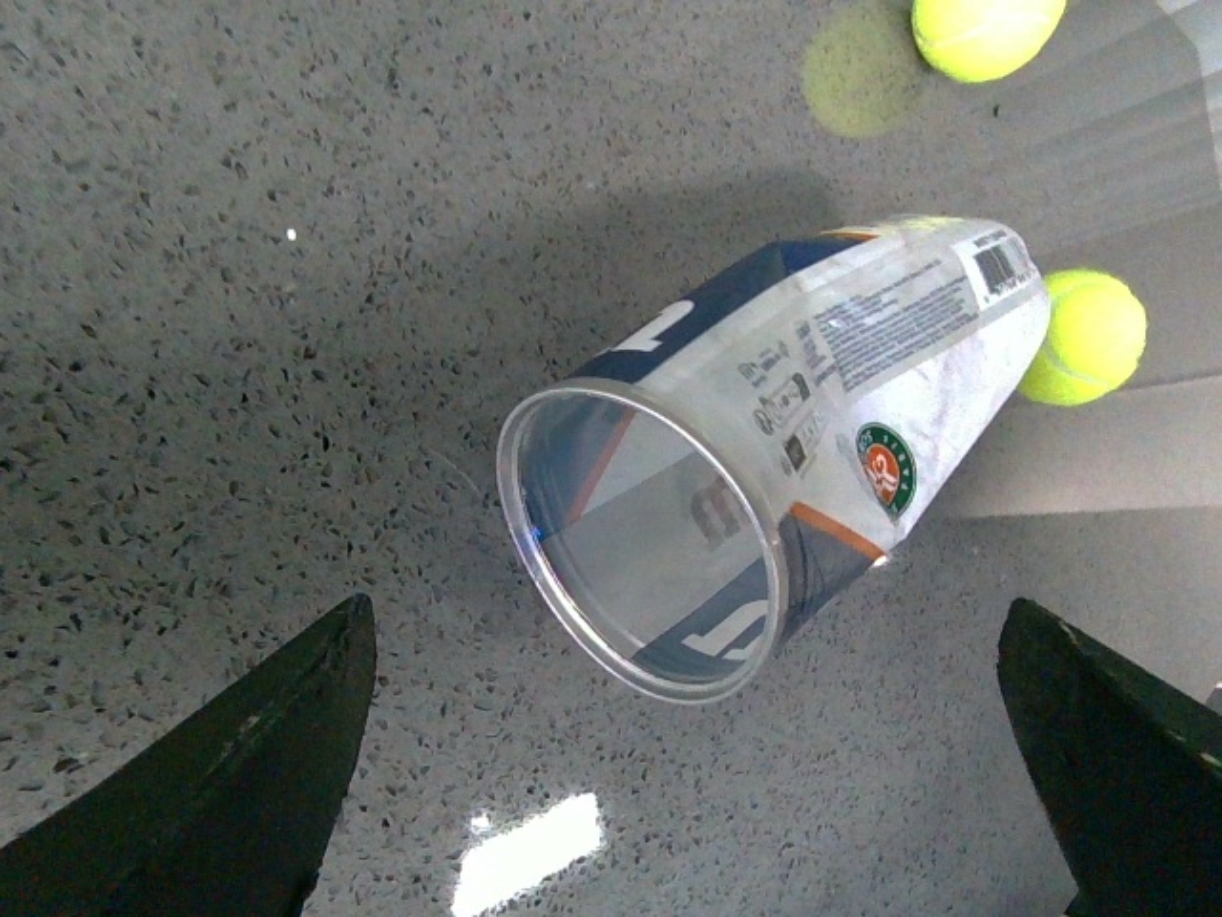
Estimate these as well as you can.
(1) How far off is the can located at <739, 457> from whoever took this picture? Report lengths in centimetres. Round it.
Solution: 15 centimetres.
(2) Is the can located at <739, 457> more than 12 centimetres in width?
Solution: No.
